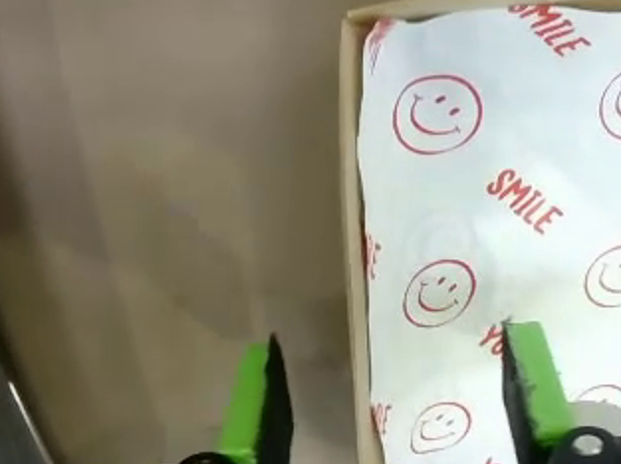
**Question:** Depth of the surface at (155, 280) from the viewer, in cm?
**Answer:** 16.6 centimetres.

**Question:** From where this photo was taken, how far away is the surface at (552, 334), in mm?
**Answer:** 170 millimetres.

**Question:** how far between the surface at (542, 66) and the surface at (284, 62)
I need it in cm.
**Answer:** 5.2 centimetres.

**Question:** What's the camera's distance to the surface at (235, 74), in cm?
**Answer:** 14.2 centimetres.

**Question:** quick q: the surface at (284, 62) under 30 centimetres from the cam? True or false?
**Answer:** True.

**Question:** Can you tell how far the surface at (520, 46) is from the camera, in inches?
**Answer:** 5.3 inches.

